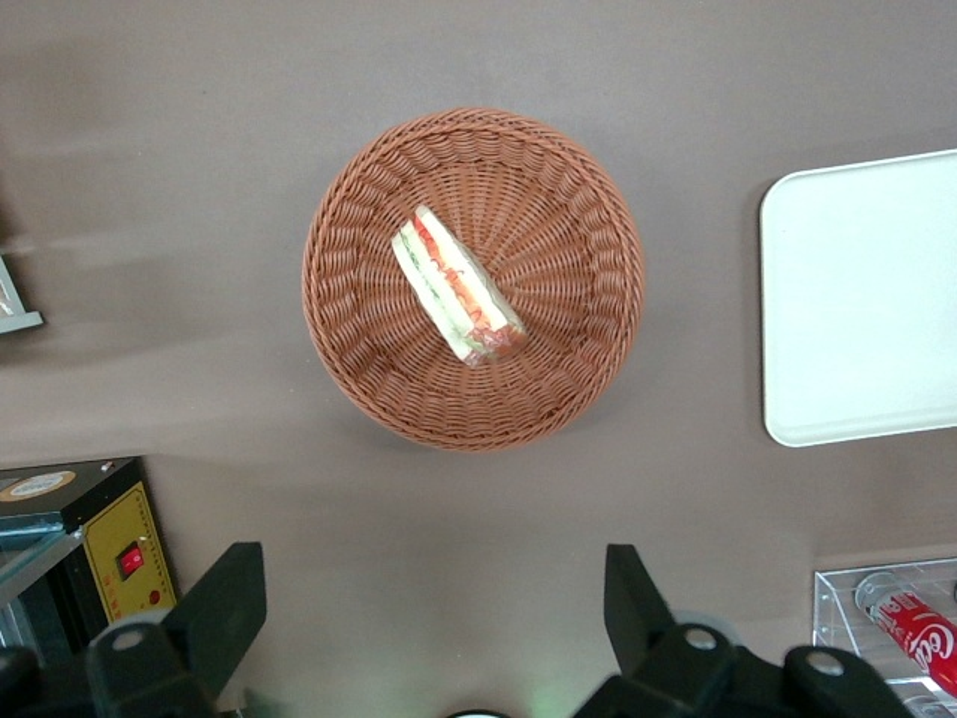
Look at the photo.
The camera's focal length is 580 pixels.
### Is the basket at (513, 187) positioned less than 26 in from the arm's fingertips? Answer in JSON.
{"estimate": true}

